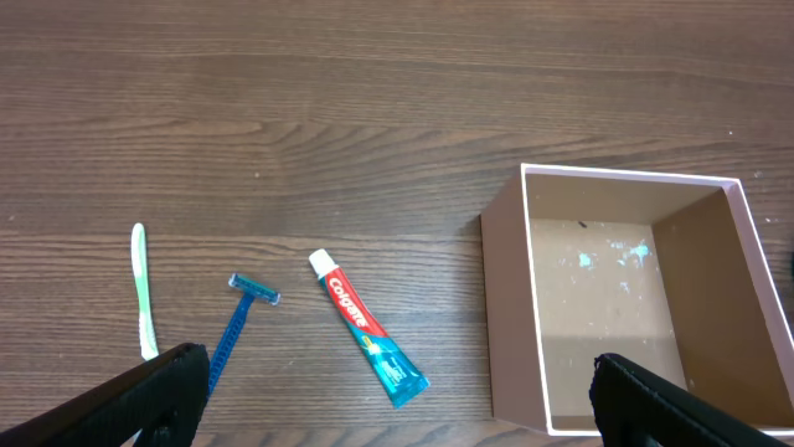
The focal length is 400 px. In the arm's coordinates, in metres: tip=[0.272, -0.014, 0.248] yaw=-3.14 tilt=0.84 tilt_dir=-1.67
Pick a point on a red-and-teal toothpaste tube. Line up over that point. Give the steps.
Red-and-teal toothpaste tube: at (369, 344)
Where the gripper would land: (358, 379)
Gap right in the image ≈ 0.006 m
Gap up in the image ≈ 0.026 m
Image right, in the arm's axes = (cos(yaw), sin(yaw)) = (cos(-3.14), sin(-3.14)) = (-1.000, -0.002)
Image up, in the arm's axes = (-sin(yaw), cos(yaw)) = (0.002, -1.000)
Move = gap right × image right + gap up × image up = 0.006 × (-1.000, -0.002) + 0.026 × (0.002, -1.000) = (-0.006, -0.026) m
New position = tip + move = (0.272, -0.014) + (-0.006, -0.026) = (0.266, -0.040) m
Length of the move = √((-0.006)² + (-0.026)²) = 0.027 m
Lined up already (within 0.02 m)? 0.027 ≥ 0.02, so no
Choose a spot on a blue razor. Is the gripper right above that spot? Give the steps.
Blue razor: at (236, 329)
Where the gripper would land: (358, 379)
Gap right in the image ≈ -0.102 m
Gap up in the image ≈ 0.036 m
Image right, in the arm's axes = (cos(yaw), sin(yaw)) = (cos(-3.14), sin(-3.14)) = (-1.000, -0.002)
Image up, in the arm's axes = (-sin(yaw), cos(yaw)) = (0.002, -1.000)
Move = gap right × image right + gap up × image up = -0.102 × (-1.000, -0.002) + 0.036 × (0.002, -1.000) = (0.102, -0.036) m
New position = tip + move = (0.272, -0.014) + (0.102, -0.036) = (0.374, -0.050) m
Length of the move = √(0.102² + (-0.036)²) = 0.108 m
Lined up (within 0.02 m)? 0.108 ≥ 0.02, so no
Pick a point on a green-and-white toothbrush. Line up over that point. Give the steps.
Green-and-white toothbrush: at (144, 292)
Where the gripper would land: (358, 379)
Gap right in the image ≈ -0.181 m
Gap up in the image ≈ 0.064 m
Image right, in the arm's axes = (cos(yaw), sin(yaw)) = (cos(-3.14), sin(-3.14)) = (-1.000, -0.002)
Image up, in the arm's axes = (-sin(yaw), cos(yaw)) = (0.002, -1.000)
Move = gap right × image right + gap up × image up = -0.181 × (-1.000, -0.002) + 0.064 × (0.002, -1.000) = (0.181, -0.064) m
New position = tip + move = (0.272, -0.014) + (0.181, -0.064) = (0.453, -0.078) m
Length of the move = √(0.181² + (-0.064)²) = 0.192 m
Lined up already (within 0.02 m)? 0.192 ≥ 0.02, so no
